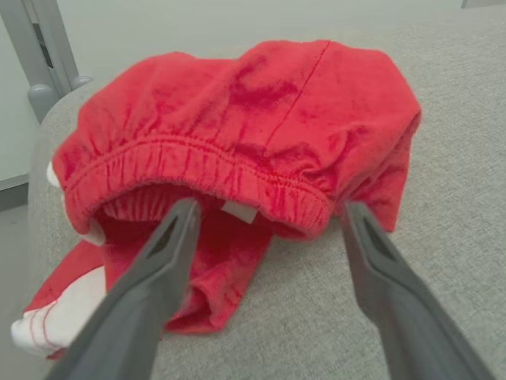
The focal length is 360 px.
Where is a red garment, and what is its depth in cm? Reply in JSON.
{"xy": [273, 129], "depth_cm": 14.8}
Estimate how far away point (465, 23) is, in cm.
45.2
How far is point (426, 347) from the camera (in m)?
0.065
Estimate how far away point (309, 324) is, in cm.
15.8
